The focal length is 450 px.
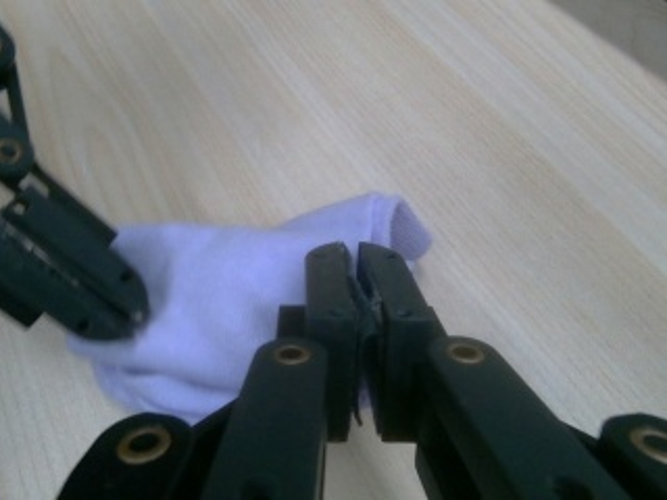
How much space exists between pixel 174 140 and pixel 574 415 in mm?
153

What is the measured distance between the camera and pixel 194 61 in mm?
177

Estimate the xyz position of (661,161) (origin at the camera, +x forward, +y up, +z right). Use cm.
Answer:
(14.8, 2.8, 10.4)

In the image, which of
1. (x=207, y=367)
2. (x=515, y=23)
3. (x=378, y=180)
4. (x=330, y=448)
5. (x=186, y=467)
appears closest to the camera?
(x=186, y=467)

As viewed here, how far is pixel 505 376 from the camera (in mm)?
63

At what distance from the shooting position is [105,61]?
0.180 m

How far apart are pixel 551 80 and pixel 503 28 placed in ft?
0.095

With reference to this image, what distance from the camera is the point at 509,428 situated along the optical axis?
0.175 feet

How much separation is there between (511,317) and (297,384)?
0.295 ft

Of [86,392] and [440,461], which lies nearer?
[440,461]

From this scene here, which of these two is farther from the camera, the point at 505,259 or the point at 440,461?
the point at 505,259

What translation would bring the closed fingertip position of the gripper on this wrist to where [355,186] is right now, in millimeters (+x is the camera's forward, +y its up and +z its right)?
(38, 28, 5)

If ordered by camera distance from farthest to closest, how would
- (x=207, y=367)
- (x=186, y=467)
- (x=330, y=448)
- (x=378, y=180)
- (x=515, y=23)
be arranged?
(x=515, y=23), (x=378, y=180), (x=330, y=448), (x=207, y=367), (x=186, y=467)

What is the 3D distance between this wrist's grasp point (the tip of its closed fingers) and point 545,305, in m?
0.062

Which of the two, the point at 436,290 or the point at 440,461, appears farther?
the point at 436,290

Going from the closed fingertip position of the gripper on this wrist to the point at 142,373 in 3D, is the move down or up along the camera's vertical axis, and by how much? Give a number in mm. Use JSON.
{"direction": "down", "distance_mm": 21}

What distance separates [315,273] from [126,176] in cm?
10.7

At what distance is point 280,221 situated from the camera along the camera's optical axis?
0.147 m

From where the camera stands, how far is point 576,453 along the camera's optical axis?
5.0 centimetres

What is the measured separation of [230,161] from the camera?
158 millimetres

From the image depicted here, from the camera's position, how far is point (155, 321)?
0.095m

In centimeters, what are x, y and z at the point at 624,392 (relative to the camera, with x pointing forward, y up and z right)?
(12.3, -3.7, 7.6)

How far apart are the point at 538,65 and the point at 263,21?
107 mm

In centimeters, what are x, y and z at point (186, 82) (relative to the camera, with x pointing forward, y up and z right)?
(17.3, 6.5, -5.7)

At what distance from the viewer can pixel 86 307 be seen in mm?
99

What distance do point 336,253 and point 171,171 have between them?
0.304 feet

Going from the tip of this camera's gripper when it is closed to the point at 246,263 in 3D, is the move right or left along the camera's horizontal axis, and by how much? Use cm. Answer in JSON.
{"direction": "left", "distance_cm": 2.1}
